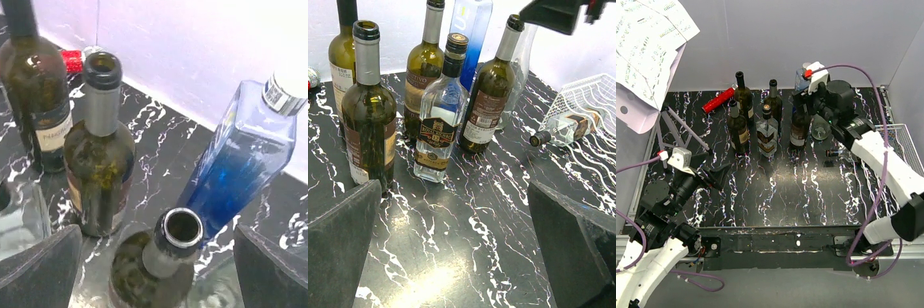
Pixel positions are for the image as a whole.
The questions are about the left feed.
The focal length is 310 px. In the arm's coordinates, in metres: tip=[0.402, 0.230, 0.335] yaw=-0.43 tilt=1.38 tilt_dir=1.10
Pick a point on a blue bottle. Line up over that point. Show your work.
Blue bottle: at (249, 152)
Going straight down, the gripper lands at: (130, 288)
Error right in the image ≈ 0.090 m
Error up in the image ≈ 0.103 m
Image right, in the arm's axes = (cos(yaw), sin(yaw)) = (cos(-0.43), sin(-0.43)) = (0.909, -0.417)
Image up, in the arm's axes = (-sin(yaw), cos(yaw)) = (0.417, 0.909)
Move = error right · image right + error up · image up = 0.090 · (0.909, -0.417) + 0.103 · (0.417, 0.909) = (0.125, 0.056) m
Target = tip + move = (0.402, 0.230) + (0.125, 0.056) = (0.527, 0.286) m
Length of the move = √(0.125² + 0.056²) = 0.137 m
Lined up already (within 0.02 m)? 0.137 ≥ 0.02, so no
